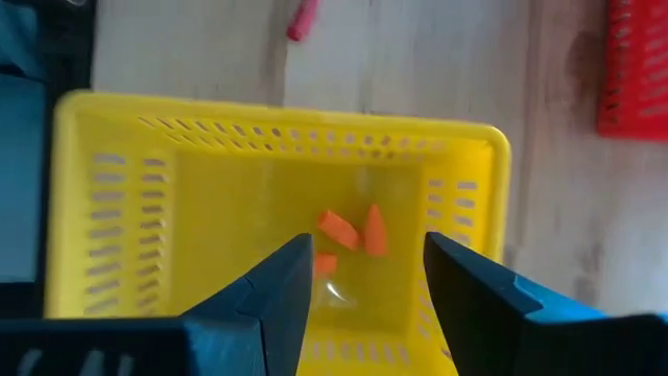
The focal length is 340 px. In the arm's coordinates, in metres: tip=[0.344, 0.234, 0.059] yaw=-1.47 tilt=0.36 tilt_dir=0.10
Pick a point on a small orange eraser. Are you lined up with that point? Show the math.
Small orange eraser: pixel (326, 261)
Going straight down, the gripper lands at: (362, 226)
Offset right in the image: about -0.018 m
Offset up in the image: about -0.016 m
Image right, in the arm's axes = (cos(yaw), sin(yaw)) = (cos(-1.47), sin(-1.47)) = (0.101, -0.995)
Image up, in the arm's axes = (-sin(yaw), cos(yaw)) = (0.995, 0.101)
Move = offset right * image right + offset up * image up = -0.018 * (0.101, -0.995) + (-0.016) * (0.995, 0.101) = (-0.018, 0.016) m
New position = tip + move = (0.344, 0.234) + (-0.018, 0.016) = (0.326, 0.250) m
Length of the move = sqrt((-0.018)^2 + 0.016^2) = 0.024 m
Lined up (within 0.02 m)? 0.024 >= 0.02, so no
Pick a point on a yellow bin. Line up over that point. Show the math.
Yellow bin: pixel (195, 181)
Going straight down, the gripper lands at: (362, 226)
Offset right in the image: about -0.082 m
Offset up in the image: about 0.022 m
Image right, in the arm's axes = (cos(yaw), sin(yaw)) = (cos(-1.47), sin(-1.47)) = (0.101, -0.995)
Image up, in the arm's axes = (-sin(yaw), cos(yaw)) = (0.995, 0.101)
Move = offset right * image right + offset up * image up = -0.082 * (0.101, -0.995) + 0.022 * (0.995, 0.101) = (0.014, 0.084) m
New position = tip + move = (0.344, 0.234) + (0.014, 0.084) = (0.358, 0.318) m
Length of the move = sqrt(0.014^2 + 0.084^2) = 0.085 m
Lined up before the move (within 0.02 m)? 0.085 >= 0.02, so no
